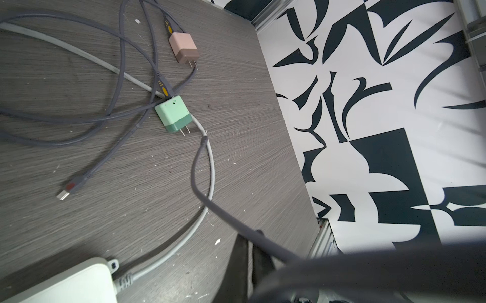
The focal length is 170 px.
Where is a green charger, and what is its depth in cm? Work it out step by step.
Position in the image: (173, 111)
Opposite edges: (161, 121), (186, 107)
Apparent size = sqrt((186 - 161)^2 + (121 - 107)^2) = 29 px
True size ≈ 4.4 cm
Distance from the camera = focal length * true size / apparent size = 170 * 4.4 / 29 = 25.8 cm
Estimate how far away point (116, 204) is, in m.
0.214
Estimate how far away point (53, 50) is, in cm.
20.5
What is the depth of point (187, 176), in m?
0.293
